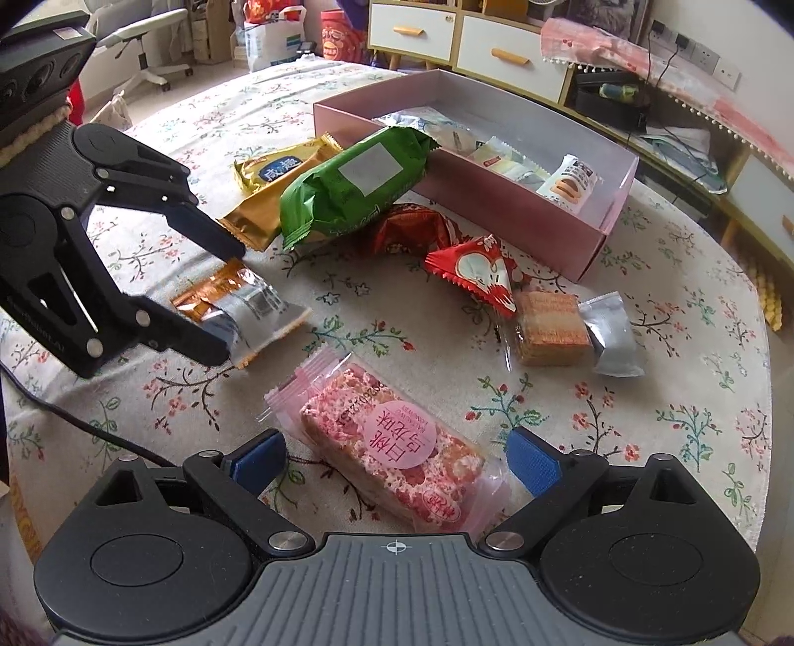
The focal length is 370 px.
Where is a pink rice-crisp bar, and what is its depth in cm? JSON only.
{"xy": [431, 492], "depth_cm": 12.3}
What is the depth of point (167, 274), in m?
0.199
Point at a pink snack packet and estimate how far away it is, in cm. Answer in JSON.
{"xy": [403, 458], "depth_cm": 12.8}
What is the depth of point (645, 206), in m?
0.304
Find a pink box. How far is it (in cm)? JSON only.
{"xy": [558, 238], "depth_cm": 21.2}
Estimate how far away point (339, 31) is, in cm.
111.1
